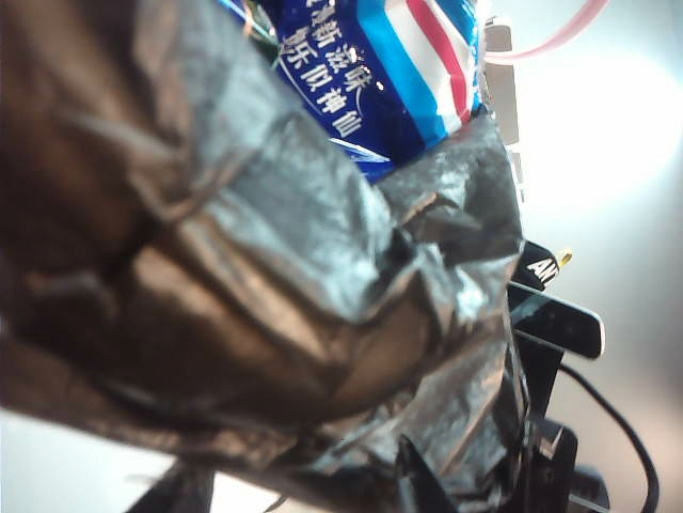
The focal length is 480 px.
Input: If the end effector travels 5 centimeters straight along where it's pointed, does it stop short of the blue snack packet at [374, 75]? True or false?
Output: True.
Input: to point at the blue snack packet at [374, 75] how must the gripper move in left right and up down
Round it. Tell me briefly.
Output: That's 2 centimeters right and 5 centimeters up.
